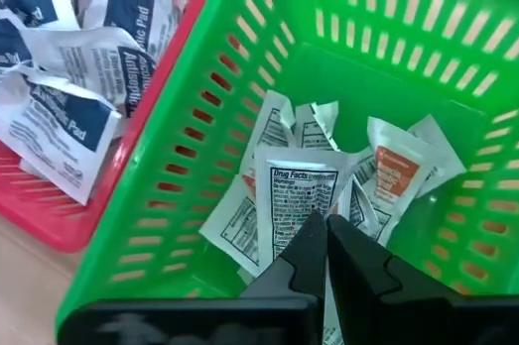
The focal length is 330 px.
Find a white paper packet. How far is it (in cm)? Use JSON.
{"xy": [97, 57], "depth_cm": 11.2}
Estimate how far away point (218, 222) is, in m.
0.136
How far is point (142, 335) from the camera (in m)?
0.036
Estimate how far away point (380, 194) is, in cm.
13.0
